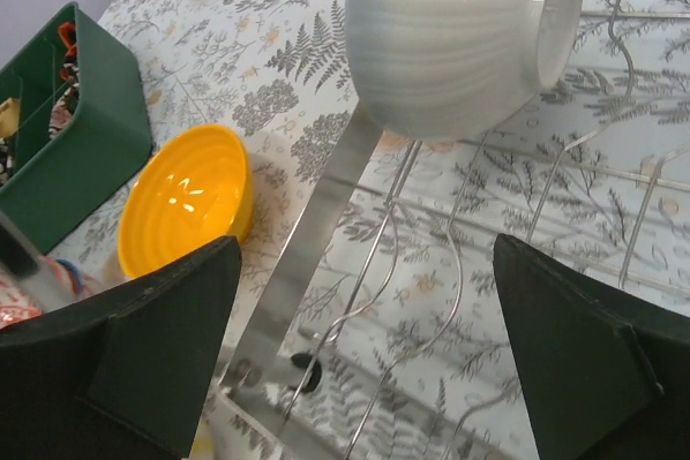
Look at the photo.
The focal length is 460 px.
What is the projected distance from the fingertips to the white ribbed bowl seen at [450, 16] along the approach direction?
[A] 0.07 m
[B] 0.18 m
[C] 0.11 m
Answer: [A]
How far left or right of the fingertips is the white ribbed bowl seen at [450, 16]?
[A] right: 0.03 m
[B] left: 0.03 m
Answer: [A]
